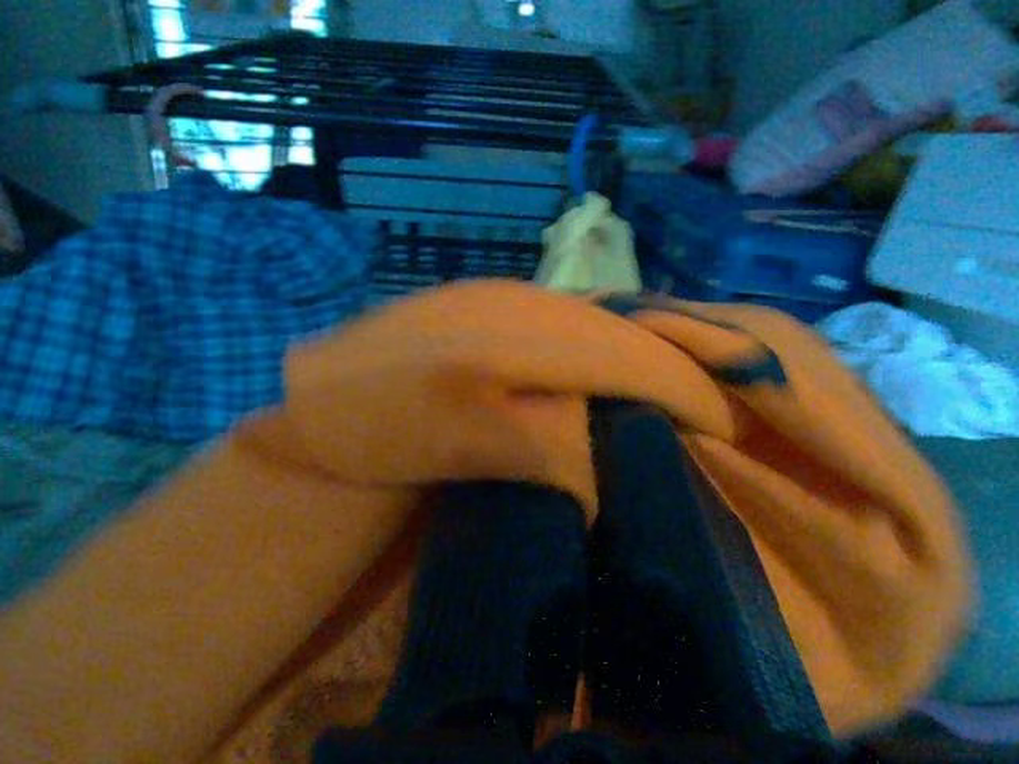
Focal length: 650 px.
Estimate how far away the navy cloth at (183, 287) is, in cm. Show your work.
Physical size ≈ 22.5 cm
Opposite edges: (165, 438), (198, 172)
Size in the image = √((198 - 165)² + (438 - 172)²) = 268 px
Distance from the camera = focal length · physical size / size in the image = 650 · 22.5 / 268 = 54.6 cm
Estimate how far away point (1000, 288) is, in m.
0.717
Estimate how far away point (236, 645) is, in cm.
7.4
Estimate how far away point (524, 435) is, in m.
0.062
